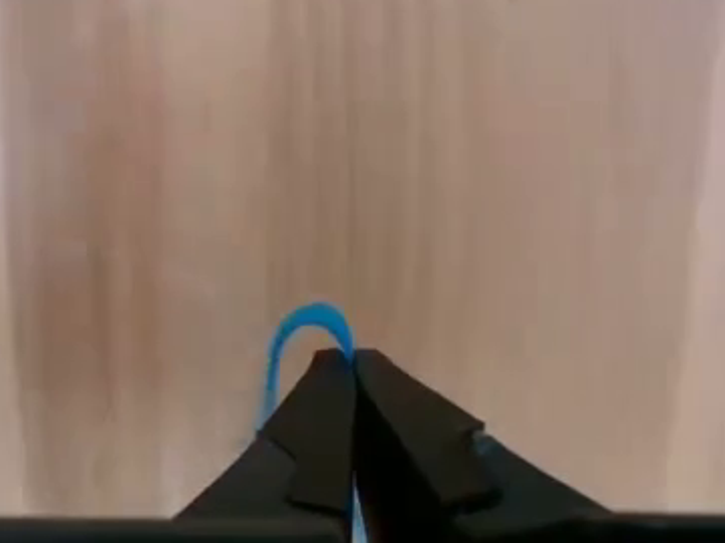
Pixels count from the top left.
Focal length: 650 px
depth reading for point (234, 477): 63mm
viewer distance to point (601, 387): 152mm
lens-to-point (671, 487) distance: 163mm
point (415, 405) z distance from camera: 84mm
